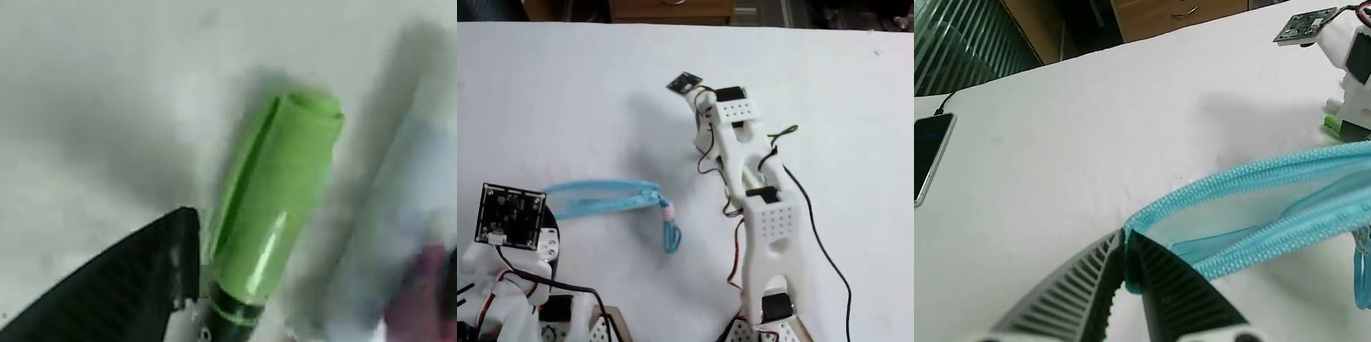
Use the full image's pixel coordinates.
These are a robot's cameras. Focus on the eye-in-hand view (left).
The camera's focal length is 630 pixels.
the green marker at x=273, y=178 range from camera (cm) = 13.3
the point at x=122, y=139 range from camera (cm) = 13.9
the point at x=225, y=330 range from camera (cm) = 14.4
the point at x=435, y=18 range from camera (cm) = 12.9
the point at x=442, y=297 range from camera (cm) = 11.7
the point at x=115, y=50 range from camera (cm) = 13.1
